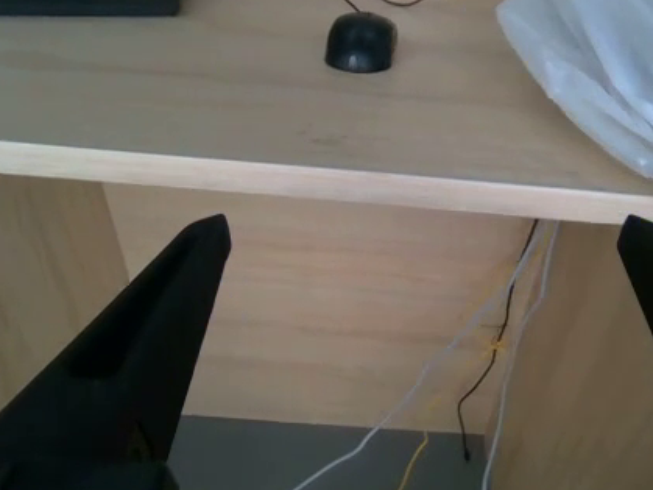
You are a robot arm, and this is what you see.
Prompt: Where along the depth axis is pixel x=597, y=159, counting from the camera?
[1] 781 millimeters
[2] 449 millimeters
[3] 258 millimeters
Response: 3

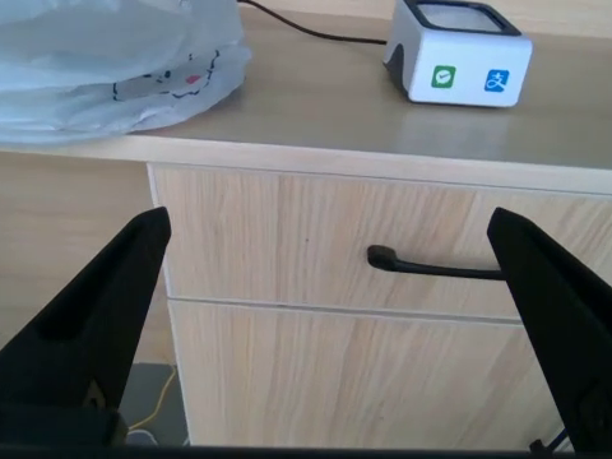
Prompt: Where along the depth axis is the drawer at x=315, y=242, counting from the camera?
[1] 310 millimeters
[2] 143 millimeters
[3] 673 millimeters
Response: 1

